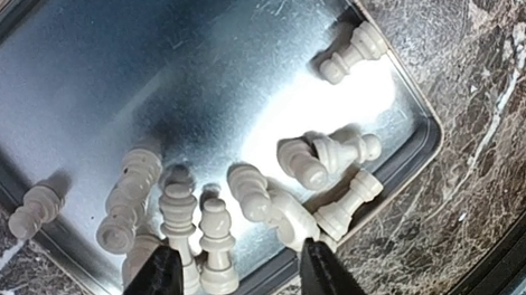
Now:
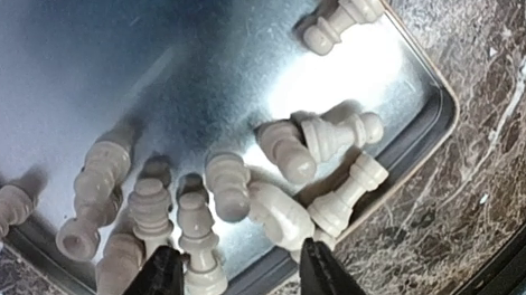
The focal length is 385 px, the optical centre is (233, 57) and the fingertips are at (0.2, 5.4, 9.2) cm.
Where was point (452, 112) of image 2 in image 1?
[438, 138]
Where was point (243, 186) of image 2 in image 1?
[264, 191]
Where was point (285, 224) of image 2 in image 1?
[297, 226]
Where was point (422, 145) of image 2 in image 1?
[411, 166]
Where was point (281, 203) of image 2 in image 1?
[294, 209]
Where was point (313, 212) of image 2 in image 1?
[319, 218]
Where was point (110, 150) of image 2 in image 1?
[146, 156]
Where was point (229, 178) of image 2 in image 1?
[252, 184]
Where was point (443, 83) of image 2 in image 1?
[432, 113]
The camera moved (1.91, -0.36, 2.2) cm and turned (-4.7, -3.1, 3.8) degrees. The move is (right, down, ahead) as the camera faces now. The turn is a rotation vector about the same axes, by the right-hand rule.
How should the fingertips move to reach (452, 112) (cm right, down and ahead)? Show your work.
Match in image 1: (438, 138)
Lens distortion: too large to triangulate
Depth by eye ~ 12.5 cm
Right of the camera ~ 8.1 cm
Down from the camera ~ 2.0 cm
From the fingertips = (right, down, depth) - fingertips = (8.1, 2.0, 12.5) - (0.2, 5.4, 9.2) = (7.9, -3.4, 3.3) cm
Between the fingers? no
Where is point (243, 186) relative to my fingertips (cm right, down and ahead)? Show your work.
Match in image 1: (264, 191)
Lens distortion: small
Corrected for the turn = (264, 191) rotated by (4.7, 3.1, -3.8) degrees = (292, 154)
Shift in x = 292 - 243 = 49 px
Pixels from centre = 292 - 233 = 59 px
Depth = (focal length * move right - pixels from centre * move ahead) / shift = (385 * 1.91 - 59 * 2.2) / 49 = (735.35 - 129.8) / 49 = 605.55 / 49 = 12.4 cm
Right of the camera ~ 0.3 cm
Down from the camera ~ 4.3 cm
From the fingertips = (right, down, depth) - fingertips = (0.3, 4.3, 12.4) - (0.2, 5.4, 9.2) = (0.1, -1.1, 3.2) cm
Between the fingers? no
